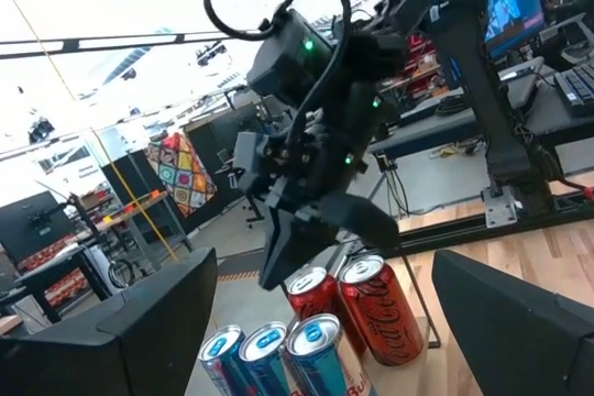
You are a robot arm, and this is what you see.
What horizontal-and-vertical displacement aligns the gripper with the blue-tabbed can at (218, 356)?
Left 3.4 in, then down 8.4 in
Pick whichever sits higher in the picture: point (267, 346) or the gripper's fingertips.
The gripper's fingertips
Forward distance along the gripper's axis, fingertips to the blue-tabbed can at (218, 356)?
Roughly 7.3 in
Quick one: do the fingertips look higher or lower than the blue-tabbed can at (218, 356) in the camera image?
Higher
